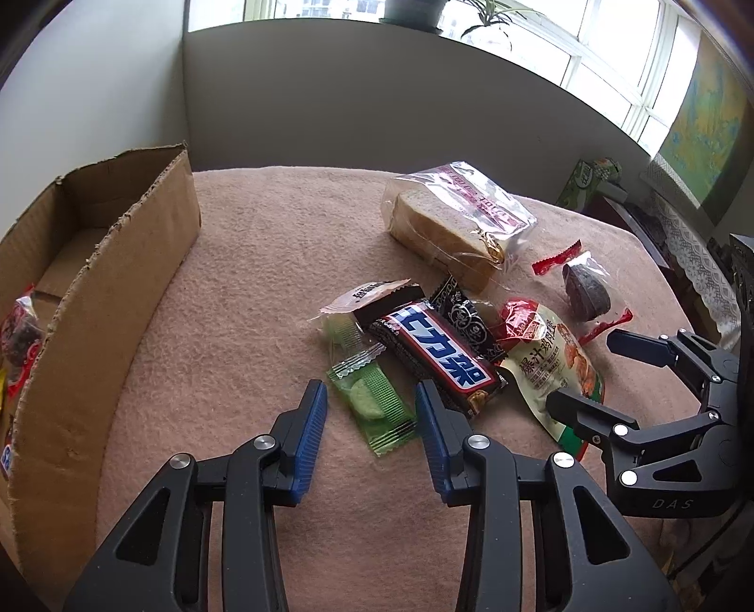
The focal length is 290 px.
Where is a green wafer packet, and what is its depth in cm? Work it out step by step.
Pixel: (383, 417)
Edge pixels: (352, 356), (399, 445)
Size in pixels = √((399 − 352)² + (445 − 356)²) = 101 px
Physical size ≈ 4.5 cm
Depth = focal length × physical size ÷ size in pixels = 290 × 4.5 ÷ 101 = 12.9 cm
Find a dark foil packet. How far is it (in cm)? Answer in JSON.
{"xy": [448, 300], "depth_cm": 14.3}
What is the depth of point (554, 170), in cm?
69.5
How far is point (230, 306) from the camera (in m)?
0.143
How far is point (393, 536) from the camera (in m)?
0.089
